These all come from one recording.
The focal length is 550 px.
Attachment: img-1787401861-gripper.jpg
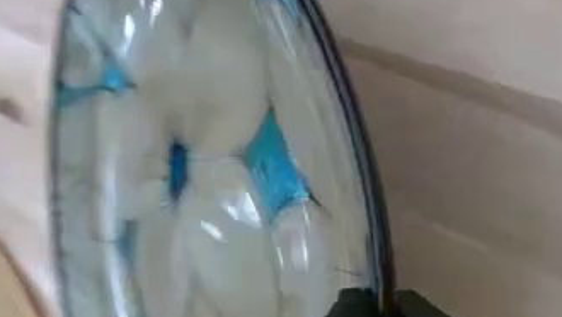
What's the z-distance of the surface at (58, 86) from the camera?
approximately 232 millimeters
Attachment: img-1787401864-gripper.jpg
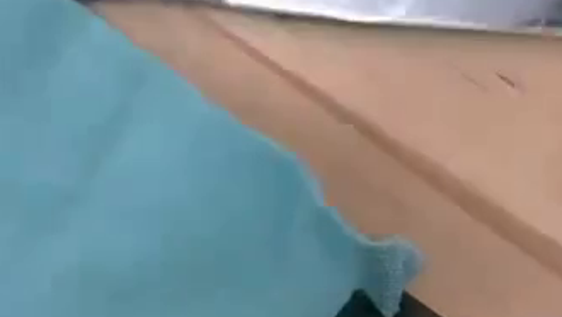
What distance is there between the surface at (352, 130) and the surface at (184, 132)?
approximately 46 millimeters
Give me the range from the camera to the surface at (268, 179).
approximately 153 millimeters
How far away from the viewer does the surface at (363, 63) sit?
approximately 159 millimeters
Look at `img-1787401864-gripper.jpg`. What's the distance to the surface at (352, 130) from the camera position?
approximately 158 millimeters
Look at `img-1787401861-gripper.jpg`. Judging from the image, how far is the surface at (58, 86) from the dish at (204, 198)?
approximately 87 millimeters
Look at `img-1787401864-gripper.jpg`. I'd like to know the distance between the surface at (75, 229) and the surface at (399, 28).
approximately 106 millimeters
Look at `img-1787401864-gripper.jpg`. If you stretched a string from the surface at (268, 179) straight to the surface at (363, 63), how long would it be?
approximately 43 millimeters
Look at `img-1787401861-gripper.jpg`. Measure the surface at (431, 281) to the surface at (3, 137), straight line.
approximately 255 millimeters
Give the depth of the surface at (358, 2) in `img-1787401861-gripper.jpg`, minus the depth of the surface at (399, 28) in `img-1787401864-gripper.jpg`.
27 millimeters
